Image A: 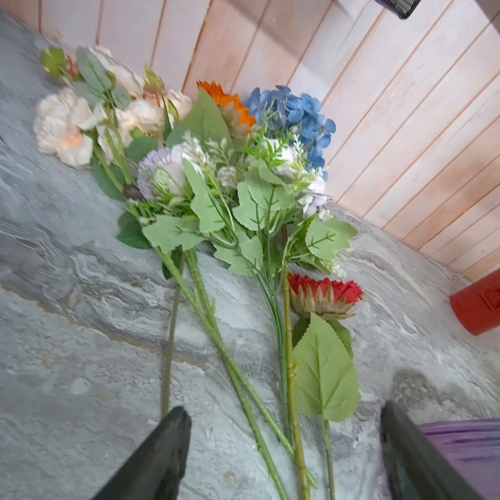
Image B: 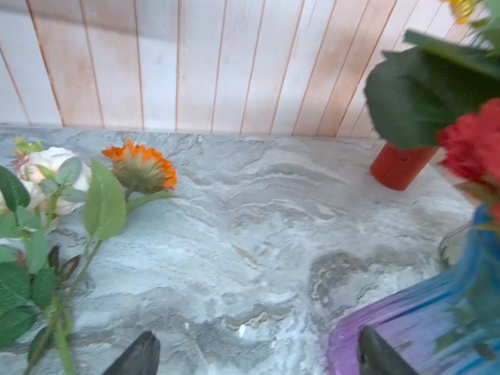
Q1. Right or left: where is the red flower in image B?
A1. right

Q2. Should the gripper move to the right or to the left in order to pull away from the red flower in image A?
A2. left

